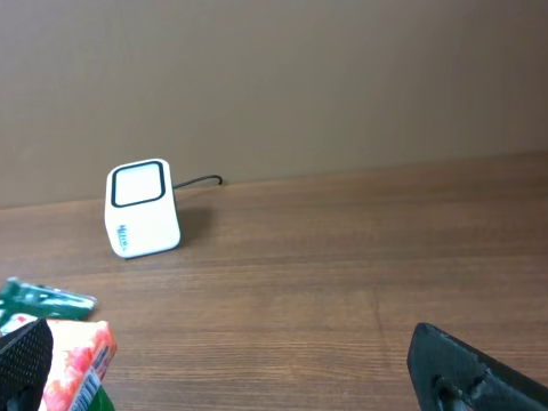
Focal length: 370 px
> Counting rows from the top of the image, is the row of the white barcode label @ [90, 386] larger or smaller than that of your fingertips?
Larger
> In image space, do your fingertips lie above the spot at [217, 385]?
Yes
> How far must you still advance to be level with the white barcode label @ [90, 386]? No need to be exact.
6 cm
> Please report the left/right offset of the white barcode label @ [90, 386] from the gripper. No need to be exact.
Left: 7 cm
